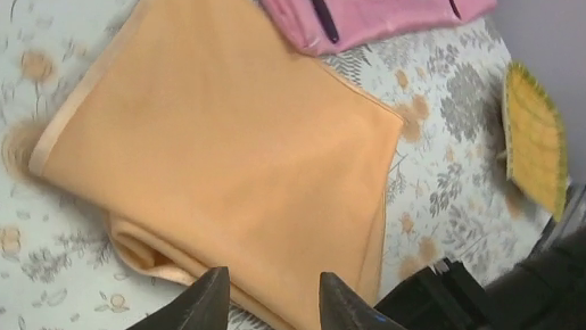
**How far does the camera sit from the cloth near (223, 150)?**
About 32.6 cm

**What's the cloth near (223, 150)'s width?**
About 27.5 cm

